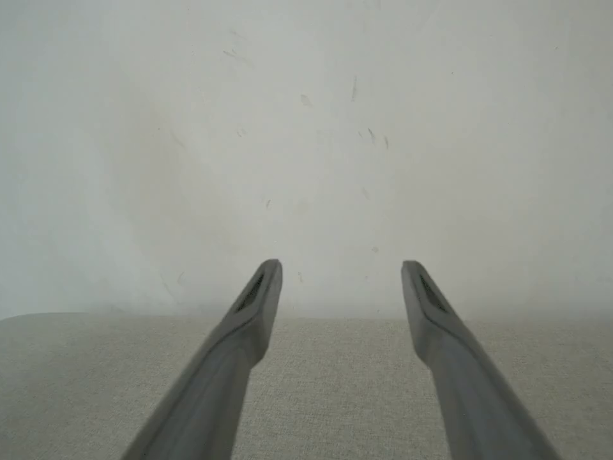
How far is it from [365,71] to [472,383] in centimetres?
36.7

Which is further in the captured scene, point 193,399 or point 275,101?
point 275,101

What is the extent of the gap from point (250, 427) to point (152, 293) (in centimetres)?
44.9

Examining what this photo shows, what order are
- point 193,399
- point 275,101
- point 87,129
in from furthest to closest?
1. point 87,129
2. point 275,101
3. point 193,399

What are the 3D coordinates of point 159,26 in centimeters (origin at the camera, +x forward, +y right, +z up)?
(41.4, -18.5, 25.8)

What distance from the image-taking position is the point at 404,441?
0.215 m

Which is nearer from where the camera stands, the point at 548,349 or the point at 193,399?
the point at 193,399

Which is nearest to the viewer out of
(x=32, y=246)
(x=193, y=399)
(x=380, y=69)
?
(x=193, y=399)

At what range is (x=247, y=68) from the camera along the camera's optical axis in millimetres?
400

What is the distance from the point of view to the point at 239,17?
0.380 metres

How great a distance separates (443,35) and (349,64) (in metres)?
0.106

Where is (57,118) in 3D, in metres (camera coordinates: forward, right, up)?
(0.523, -0.388, 0.174)

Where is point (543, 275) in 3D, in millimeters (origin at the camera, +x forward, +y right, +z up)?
(384, 311, -60)

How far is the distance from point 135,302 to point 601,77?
79.3cm

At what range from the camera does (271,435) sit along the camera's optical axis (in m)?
0.241

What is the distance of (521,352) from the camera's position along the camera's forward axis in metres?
0.271

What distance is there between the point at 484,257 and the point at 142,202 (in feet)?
1.731

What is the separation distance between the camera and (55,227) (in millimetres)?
628

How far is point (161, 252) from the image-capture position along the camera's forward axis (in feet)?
1.880

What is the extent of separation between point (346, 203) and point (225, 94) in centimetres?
21.2

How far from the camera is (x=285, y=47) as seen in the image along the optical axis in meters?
0.376

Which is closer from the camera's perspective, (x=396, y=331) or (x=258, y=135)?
(x=396, y=331)

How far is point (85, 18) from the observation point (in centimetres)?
44.1
